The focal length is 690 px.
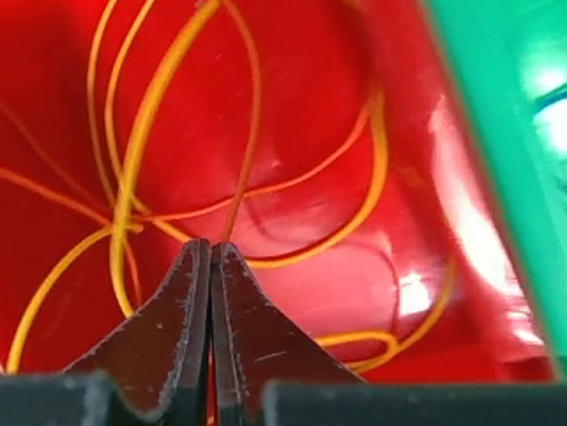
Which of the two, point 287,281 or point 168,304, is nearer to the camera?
point 168,304

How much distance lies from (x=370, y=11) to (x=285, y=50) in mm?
78

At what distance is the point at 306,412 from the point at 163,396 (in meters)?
0.040

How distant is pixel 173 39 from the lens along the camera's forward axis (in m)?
0.199

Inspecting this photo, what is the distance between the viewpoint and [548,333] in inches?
5.03

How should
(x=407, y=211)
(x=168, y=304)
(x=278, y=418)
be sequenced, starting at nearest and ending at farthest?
(x=278, y=418) → (x=168, y=304) → (x=407, y=211)

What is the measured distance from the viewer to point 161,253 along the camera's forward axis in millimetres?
219

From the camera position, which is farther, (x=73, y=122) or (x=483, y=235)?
(x=73, y=122)

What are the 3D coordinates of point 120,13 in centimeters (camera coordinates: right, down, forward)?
(-4.8, -5.9, 19.8)

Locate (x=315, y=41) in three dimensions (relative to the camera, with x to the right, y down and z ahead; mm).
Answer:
(9, -48, 193)

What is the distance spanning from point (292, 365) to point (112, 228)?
13.3 cm

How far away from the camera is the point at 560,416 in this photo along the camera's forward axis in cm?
3.5

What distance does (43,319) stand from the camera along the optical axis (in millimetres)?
173

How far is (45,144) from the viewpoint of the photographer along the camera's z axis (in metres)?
0.192

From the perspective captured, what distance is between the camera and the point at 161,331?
93 mm

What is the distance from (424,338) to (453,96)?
109 millimetres

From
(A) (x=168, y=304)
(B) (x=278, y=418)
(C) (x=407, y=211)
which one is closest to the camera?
(B) (x=278, y=418)

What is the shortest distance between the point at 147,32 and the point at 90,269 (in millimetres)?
71

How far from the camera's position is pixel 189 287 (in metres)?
0.111

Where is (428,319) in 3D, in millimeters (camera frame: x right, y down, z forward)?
(42, 31, 210)

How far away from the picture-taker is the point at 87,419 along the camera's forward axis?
3.3cm

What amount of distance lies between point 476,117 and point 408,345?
109mm

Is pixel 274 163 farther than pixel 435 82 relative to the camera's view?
Yes
